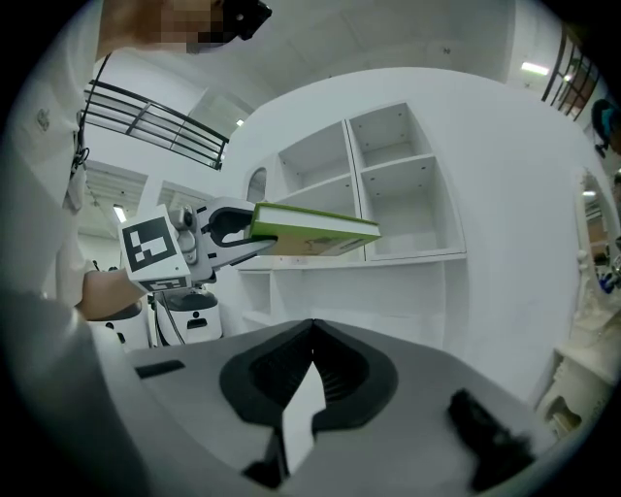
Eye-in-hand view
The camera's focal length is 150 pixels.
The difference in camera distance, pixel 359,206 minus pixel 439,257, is 14.4 cm.
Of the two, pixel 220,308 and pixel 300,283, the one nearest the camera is pixel 300,283.
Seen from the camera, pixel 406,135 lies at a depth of 55.2 cm.
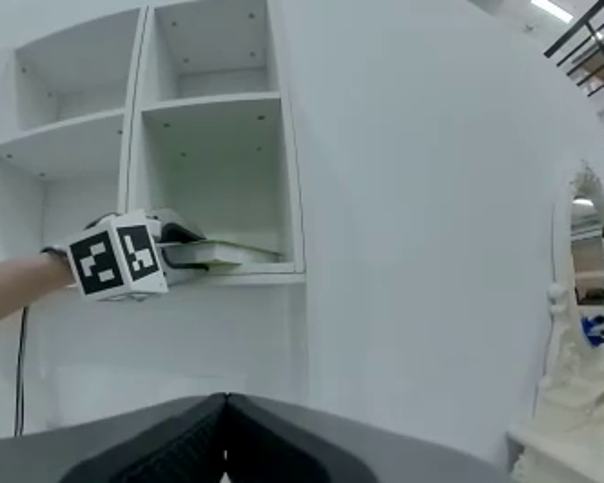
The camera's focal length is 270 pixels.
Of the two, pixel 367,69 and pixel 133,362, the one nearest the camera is pixel 133,362.
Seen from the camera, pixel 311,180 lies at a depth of 68.8 cm.
